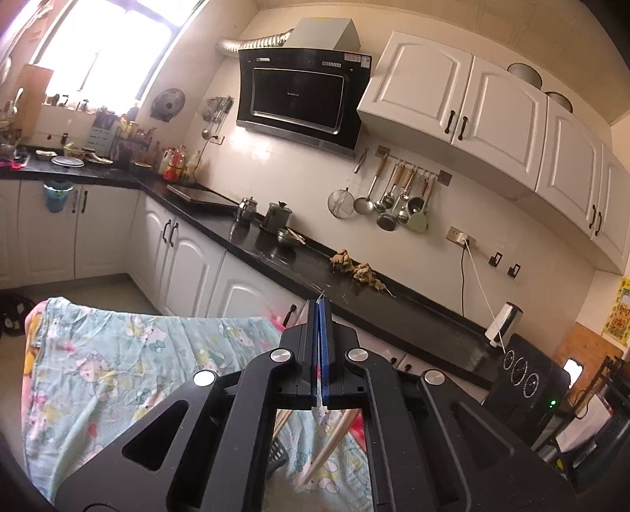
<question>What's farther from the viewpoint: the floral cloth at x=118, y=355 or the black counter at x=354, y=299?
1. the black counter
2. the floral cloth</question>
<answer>1.</answer>
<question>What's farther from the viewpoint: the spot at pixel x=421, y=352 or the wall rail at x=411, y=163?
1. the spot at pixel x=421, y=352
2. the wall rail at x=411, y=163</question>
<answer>2.</answer>
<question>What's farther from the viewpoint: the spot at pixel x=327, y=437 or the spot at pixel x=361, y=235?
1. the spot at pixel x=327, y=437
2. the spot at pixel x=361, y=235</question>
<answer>2.</answer>
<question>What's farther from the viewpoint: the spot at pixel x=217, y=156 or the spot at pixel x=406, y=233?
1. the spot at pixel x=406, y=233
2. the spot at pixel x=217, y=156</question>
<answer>2.</answer>
